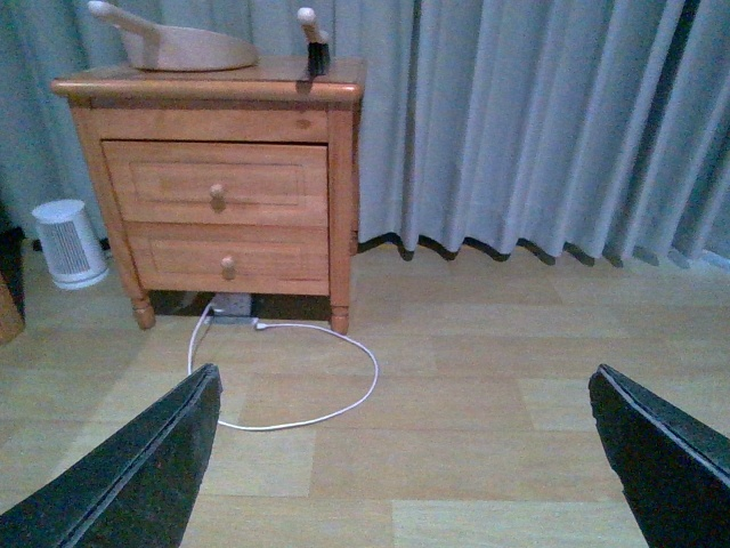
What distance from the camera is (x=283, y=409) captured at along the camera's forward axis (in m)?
0.801

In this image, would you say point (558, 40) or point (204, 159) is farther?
point (558, 40)

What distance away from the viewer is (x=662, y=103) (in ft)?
3.294

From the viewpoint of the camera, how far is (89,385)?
33.23 inches

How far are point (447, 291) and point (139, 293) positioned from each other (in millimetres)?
699

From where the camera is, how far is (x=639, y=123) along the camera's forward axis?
1010 mm

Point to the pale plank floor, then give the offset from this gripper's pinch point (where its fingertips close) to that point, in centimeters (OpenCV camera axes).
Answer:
(479, 434), offset (18.8, 24.2, 66.9)

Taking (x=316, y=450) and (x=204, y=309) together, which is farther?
(x=204, y=309)

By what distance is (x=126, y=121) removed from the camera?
0.728m

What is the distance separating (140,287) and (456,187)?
2.417 ft

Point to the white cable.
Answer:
(375, 364)

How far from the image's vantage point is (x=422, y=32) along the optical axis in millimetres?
919

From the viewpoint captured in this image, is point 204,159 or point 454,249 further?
point 454,249

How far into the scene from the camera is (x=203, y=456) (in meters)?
0.093

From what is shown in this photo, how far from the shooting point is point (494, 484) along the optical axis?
0.686 meters

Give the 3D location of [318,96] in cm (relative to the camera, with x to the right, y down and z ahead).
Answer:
(-6.9, -27.8, 69.1)

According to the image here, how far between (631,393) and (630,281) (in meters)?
1.274

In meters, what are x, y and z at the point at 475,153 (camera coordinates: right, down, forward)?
(0.257, -0.290, 1.052)

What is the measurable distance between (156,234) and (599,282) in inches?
41.78
